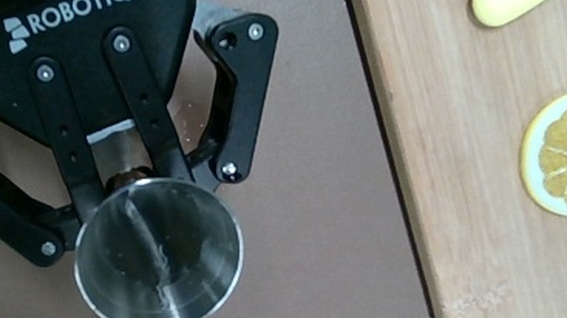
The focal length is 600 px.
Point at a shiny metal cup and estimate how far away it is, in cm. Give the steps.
Pixel: (158, 266)
Edge pixels: (76, 257), (241, 257)
Size in pixels = 241 - 76 = 165 px
Actual size ≈ 4.3 cm
Distance from the camera = focal length · actual size / size in pixels = 600 · 4.3 / 165 = 15.6 cm
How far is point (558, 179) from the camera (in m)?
0.281
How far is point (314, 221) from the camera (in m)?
0.299
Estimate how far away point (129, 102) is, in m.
0.169
